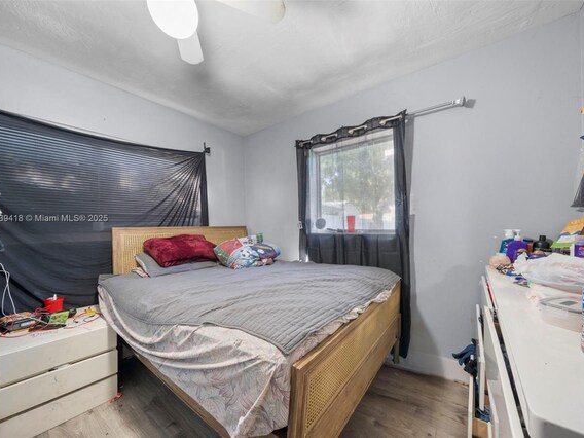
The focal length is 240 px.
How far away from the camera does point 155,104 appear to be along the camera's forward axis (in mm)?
2600

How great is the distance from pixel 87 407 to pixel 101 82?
255 cm

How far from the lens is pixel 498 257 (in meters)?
1.32

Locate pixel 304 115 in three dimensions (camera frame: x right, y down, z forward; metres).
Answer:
(0.16, -1.18, 2.74)

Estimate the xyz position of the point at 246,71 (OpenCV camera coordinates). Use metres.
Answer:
(-0.37, -1.22, 2.01)

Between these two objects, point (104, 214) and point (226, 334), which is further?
point (104, 214)

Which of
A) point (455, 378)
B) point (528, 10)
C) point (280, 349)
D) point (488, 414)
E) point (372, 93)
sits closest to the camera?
point (280, 349)

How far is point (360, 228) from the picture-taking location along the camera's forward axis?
7.28ft

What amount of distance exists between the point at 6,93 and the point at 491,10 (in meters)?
3.30

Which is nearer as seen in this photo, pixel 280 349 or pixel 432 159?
pixel 280 349

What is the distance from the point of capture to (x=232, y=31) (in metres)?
1.59

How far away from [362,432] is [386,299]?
29.4 inches

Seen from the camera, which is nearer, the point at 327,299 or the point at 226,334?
the point at 226,334

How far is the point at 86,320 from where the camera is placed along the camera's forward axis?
1856mm

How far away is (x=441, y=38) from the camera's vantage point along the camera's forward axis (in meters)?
1.60

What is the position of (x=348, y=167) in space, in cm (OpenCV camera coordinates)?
(55, -50, 228)

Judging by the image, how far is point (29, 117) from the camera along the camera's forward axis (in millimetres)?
1907

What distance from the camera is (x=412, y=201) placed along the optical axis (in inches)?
77.6

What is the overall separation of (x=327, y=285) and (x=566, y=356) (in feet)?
3.48

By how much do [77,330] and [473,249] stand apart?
2.83 metres

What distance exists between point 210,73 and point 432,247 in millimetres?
2334

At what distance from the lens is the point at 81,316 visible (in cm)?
194

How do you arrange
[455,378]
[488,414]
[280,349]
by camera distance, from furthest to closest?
[455,378] → [488,414] → [280,349]
